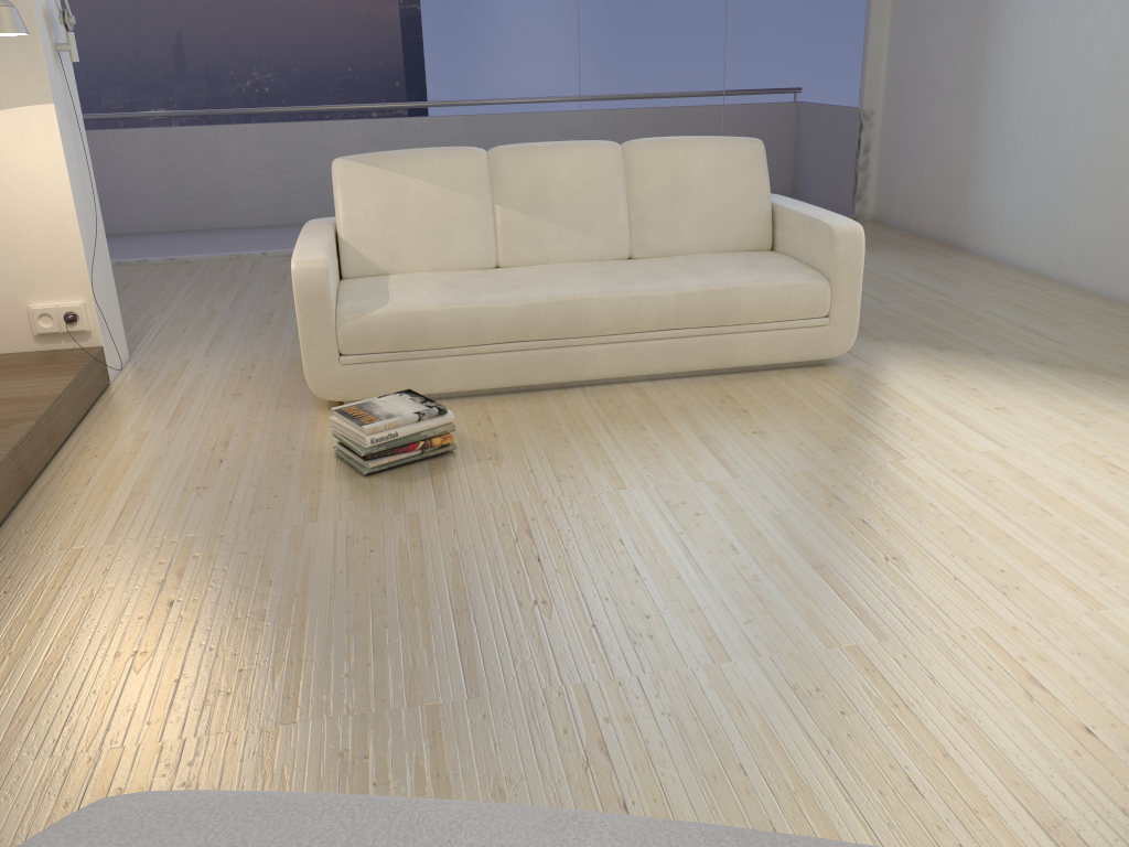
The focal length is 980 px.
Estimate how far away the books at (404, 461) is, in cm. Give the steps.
Opposite edges: (334, 449), (456, 448)
True size ≈ 39.8 cm
Apparent size = √((456 - 334)² + (449 - 448)²) = 122 px
Depth = focal length · true size / apparent size = 980 · 39.8 / 122 = 319.7 cm
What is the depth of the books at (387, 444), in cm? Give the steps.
Opposite edges: (332, 433), (455, 428)
True size ≈ 39.9 cm
Apparent size = √((455 - 332)² + (433 - 428)²) = 123 px
Depth = focal length · true size / apparent size = 980 · 39.9 / 123 = 317.9 cm
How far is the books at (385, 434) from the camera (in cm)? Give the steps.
Opposite edges: (331, 427), (452, 423)
True size ≈ 39.2 cm
Apparent size = √((452 - 331)² + (427 - 423)²) = 121 px
Depth = focal length · true size / apparent size = 980 · 39.2 / 121 = 317.5 cm
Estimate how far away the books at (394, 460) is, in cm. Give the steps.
Opposite edges: (334, 448), (456, 448)
True size ≈ 39.8 cm
Apparent size = 456 - 334 = 122 px
Depth = focal length · true size / apparent size = 980 · 39.8 / 122 = 319.7 cm
